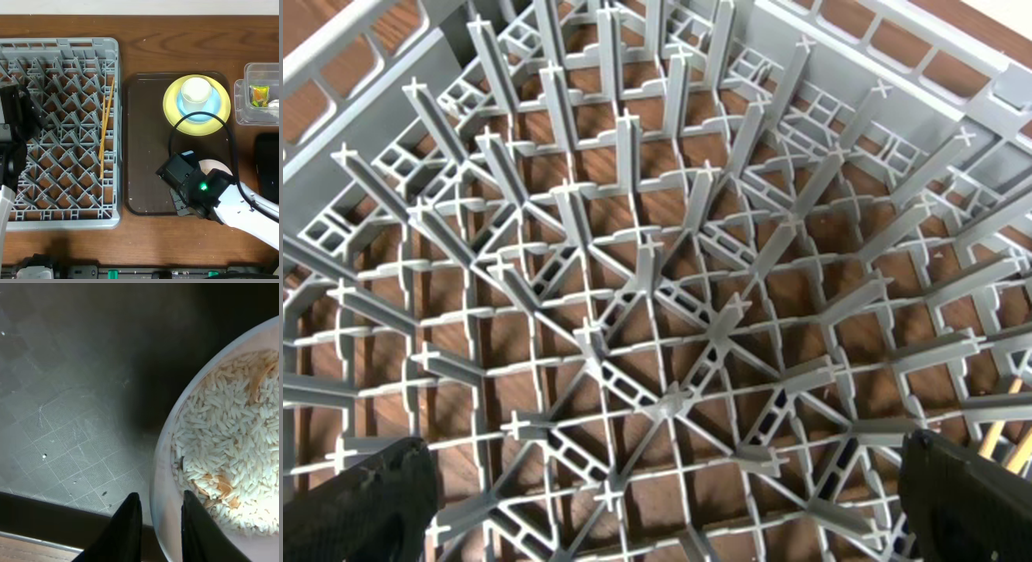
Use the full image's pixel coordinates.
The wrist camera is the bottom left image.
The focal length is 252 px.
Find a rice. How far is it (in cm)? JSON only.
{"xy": [260, 438], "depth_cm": 11.4}
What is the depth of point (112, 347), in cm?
11.6
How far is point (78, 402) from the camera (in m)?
0.122
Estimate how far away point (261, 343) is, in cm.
10.0
